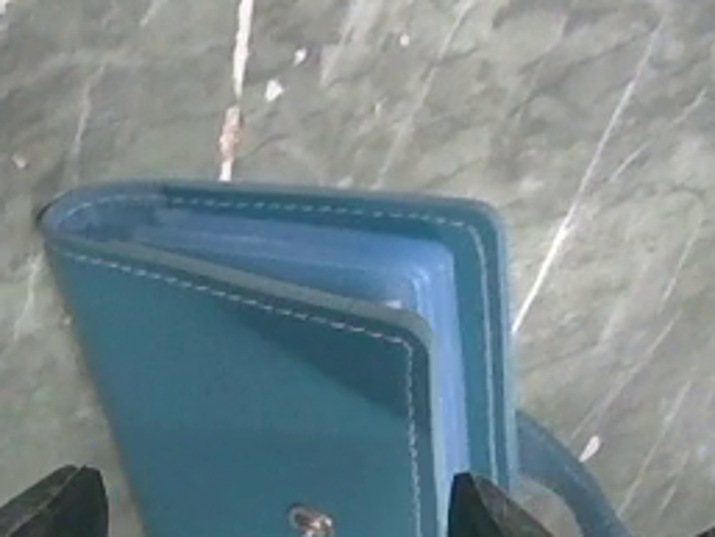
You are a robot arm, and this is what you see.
Say the depth of point <379, 388>. (in inches) Answer: 6.4 inches
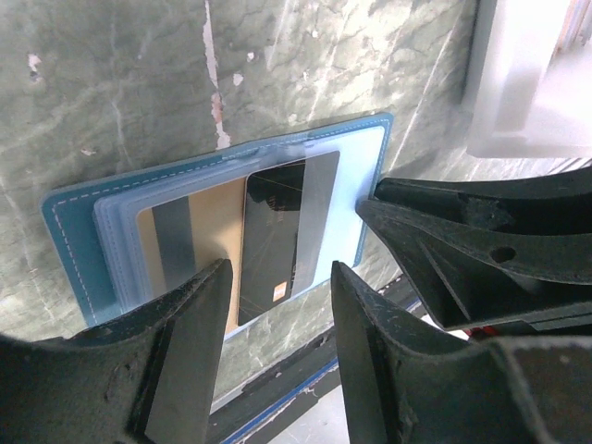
Say the depth of point <147, 75>. (in inches) Answer: 4.2 inches
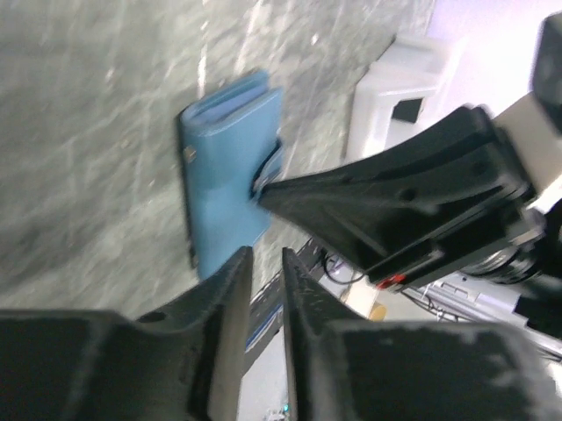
Say the depth of point <122, 249>. (in inches) Answer: 6.1 inches
